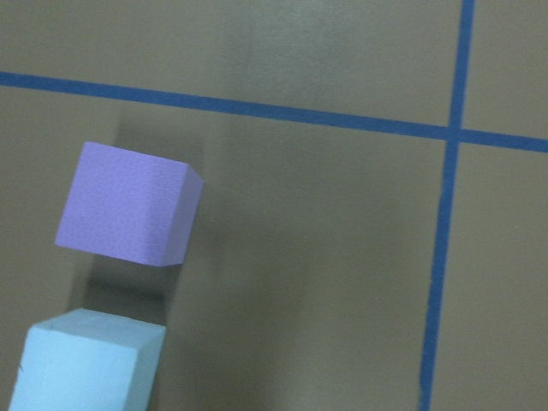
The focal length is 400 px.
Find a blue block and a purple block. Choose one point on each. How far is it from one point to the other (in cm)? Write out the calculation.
Blue block: pixel (86, 364), depth ≈ 21.2 cm
Purple block: pixel (129, 205), depth ≈ 22.0 cm
Gap across the image ≈ 8.8 cm
Depth gap = 22.0 − 21.2 = 0.8 cm
Straight-line distance = √(gap across the image² + depth gap²) = √(8.8² + 0.8²) = 8.8 cm
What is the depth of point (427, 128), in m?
0.290
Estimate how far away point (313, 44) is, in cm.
29.4
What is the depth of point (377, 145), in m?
0.288
